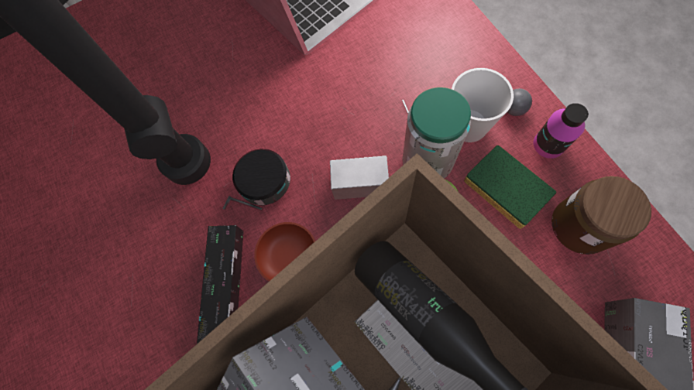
- farther from camera (the jar at (437,128) vs the ball at (520,102)): ball
- camera proximity point (348,230) vs point (674,333): point (348,230)
- the sponge at (510,186) distance from lens (cm): 61
- measured distance the ball at (520,102) to the box at (357,176) (cm): 28
- farthest of the box at (357,176) and point (301,369): box at (357,176)
- camera-to-point (672,42) distance (cm): 148
- camera depth of point (58,104) (cm): 75
